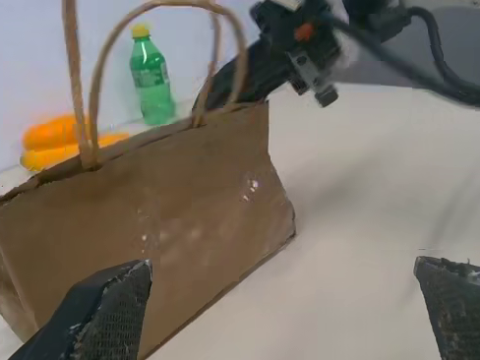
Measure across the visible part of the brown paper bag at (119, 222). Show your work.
Real size ≈ 19.1 cm
Edges: (16, 333), (226, 108)
Size in the image = sqrt((226 - 16)^2 + (333 - 108)^2) = 308 px
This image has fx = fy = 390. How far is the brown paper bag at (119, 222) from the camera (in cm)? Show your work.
Distance = focal length * real size / size in the image = 390 * 19.1 / 308 = 24.2 cm
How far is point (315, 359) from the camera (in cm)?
23.5
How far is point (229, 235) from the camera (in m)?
0.287
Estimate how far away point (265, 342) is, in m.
0.251
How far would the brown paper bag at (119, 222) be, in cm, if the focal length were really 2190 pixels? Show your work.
Distance = focal length * real size / size in the image = 2190 * 19.1 / 308 = 135.8 cm
